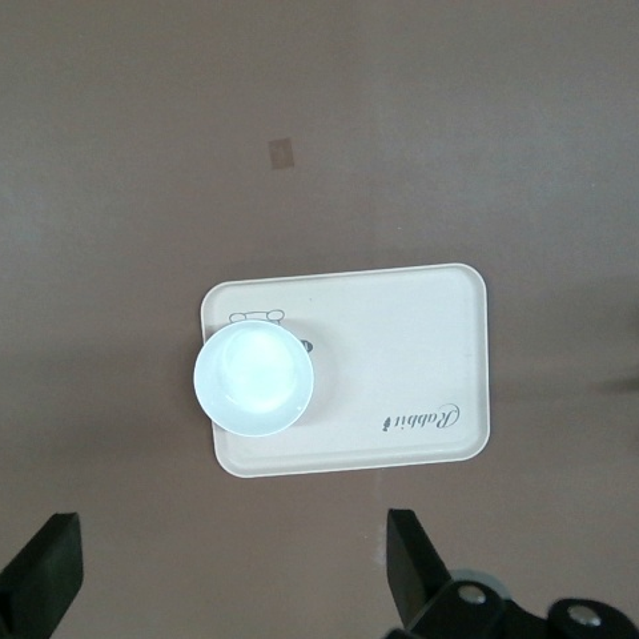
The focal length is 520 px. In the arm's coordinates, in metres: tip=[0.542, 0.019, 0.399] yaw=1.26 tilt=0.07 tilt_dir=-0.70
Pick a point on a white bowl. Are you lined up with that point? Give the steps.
White bowl: at (253, 381)
Where the gripper would land: (268, 331)
Offset right in the image: about -0.017 m
Offset up in the image: about -0.057 m
Image right, in the arm's axes = (cos(yaw), sin(yaw)) = (cos(1.26), sin(1.26)) = (0.306, 0.952)
Image up, in the arm's axes = (-sin(yaw), cos(yaw)) = (-0.952, 0.306)
Move = offset right * image right + offset up * image up = -0.017 * (0.306, 0.952) + (-0.057) * (-0.952, 0.306) = (0.049, -0.034) m
New position = tip + move = (0.542, 0.019) + (0.049, -0.034) = (0.591, -0.015) m
Distance to move = sqrt(0.049^2 + (-0.034)^2) = 0.060 m
Lined up (within 0.02 m)? 0.060 >= 0.02, so no
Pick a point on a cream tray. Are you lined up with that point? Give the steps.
Cream tray: at (410, 333)
Where the gripper would land: (268, 331)
Offset right in the image: about 0.154 m
Offset up in the image: about -0.011 m
Image right, in the arm's axes = (cos(yaw), sin(yaw)) = (cos(1.26), sin(1.26)) = (0.306, 0.952)
Image up, in the arm's axes = (-sin(yaw), cos(yaw)) = (-0.952, 0.306)
Move = offset right * image right + offset up * image up = 0.154 * (0.306, 0.952) + (-0.011) * (-0.952, 0.306) = (0.058, 0.143) m
New position = tip + move = (0.542, 0.019) + (0.058, 0.143) = (0.600, 0.162) m
Distance to move = sqrt(0.058^2 + 0.143^2) = 0.154 m
Lined up (within 0.02 m)? 0.154 >= 0.02, so no
